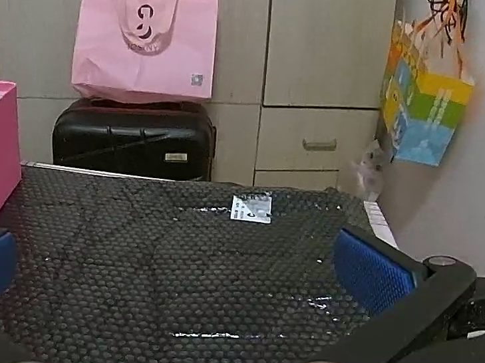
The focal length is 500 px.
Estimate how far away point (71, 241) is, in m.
0.43
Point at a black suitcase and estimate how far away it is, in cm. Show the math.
Pixel: (131, 142)
Edges: (52, 135), (215, 143)
Size in pixels = √((215 - 52)² + (143 - 135)²) = 163 px
Actual size ≈ 35.8 cm
Depth = focal length · actual size / size in pixels = 500 · 35.8 / 163 = 109.8 cm
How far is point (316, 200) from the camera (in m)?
0.51
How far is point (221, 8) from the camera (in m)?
1.19
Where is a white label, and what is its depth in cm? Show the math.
Pixel: (251, 209)
Edges: (230, 208), (272, 208)
Size in pixels = 272 - 230 = 42 px
Actual size ≈ 4.4 cm
Depth = focal length · actual size / size in pixels = 500 · 4.4 / 42 = 52.4 cm
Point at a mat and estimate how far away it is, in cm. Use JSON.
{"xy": [181, 258], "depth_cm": 41.7}
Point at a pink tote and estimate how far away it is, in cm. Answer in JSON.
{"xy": [148, 38], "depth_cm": 109.6}
